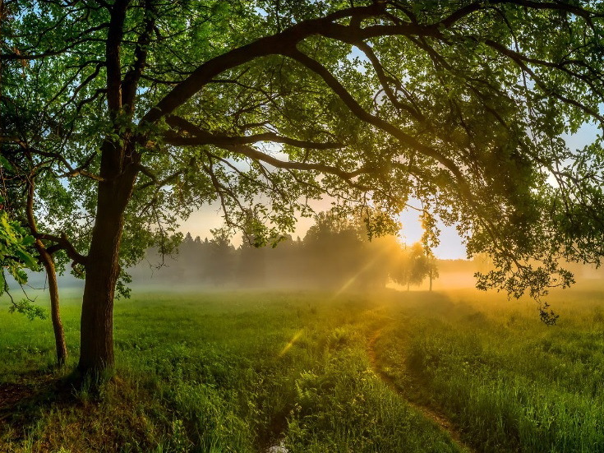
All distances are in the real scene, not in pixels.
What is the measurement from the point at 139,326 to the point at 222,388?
13.1 m

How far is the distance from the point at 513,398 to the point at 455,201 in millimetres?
5380

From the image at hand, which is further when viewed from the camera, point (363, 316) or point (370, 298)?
point (370, 298)

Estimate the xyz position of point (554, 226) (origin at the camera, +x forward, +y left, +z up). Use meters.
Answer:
(7.73, -5.71, 0.00)

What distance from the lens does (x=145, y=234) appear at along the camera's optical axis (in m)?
13.7

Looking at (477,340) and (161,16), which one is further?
(477,340)

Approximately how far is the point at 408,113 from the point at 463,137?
5.71 ft

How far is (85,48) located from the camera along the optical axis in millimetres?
10684

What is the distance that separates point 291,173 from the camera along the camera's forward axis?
13.7 m

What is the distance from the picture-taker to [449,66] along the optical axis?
6.87 meters

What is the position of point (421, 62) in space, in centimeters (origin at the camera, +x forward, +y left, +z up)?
(986, -339, 466)

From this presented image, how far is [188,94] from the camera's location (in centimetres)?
848

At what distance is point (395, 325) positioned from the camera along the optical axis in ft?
68.9

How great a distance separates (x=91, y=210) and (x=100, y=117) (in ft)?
27.4

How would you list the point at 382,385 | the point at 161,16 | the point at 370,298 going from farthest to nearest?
1. the point at 370,298
2. the point at 382,385
3. the point at 161,16

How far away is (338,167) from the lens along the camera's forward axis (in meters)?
11.9

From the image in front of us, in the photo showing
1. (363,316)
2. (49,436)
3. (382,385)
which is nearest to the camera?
(49,436)

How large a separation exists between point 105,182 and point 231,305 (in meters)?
29.5

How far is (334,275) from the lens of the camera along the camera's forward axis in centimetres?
7351

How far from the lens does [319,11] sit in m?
8.13

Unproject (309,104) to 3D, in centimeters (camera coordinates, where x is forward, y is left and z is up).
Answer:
(1145, -26, 397)

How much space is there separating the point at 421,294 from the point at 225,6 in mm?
55713

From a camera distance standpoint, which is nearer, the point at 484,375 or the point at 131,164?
the point at 131,164
